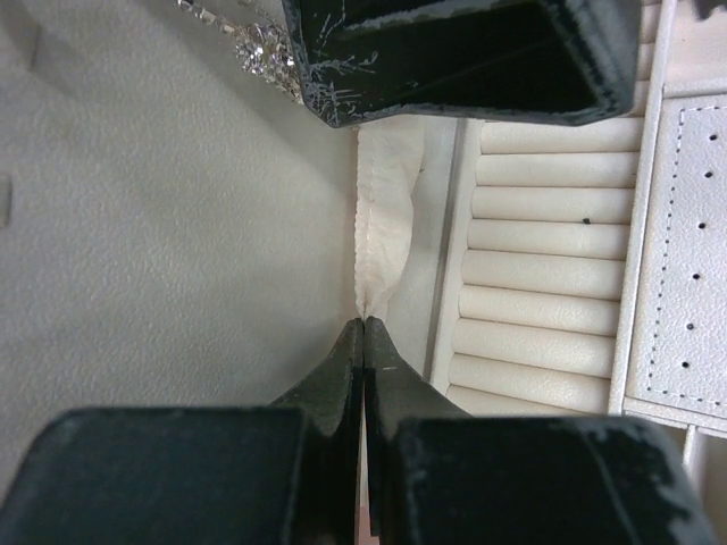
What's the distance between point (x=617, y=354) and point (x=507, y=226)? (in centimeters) About 6.1 cm apart.
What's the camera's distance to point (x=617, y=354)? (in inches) Roughly 5.8 in from the viewpoint.
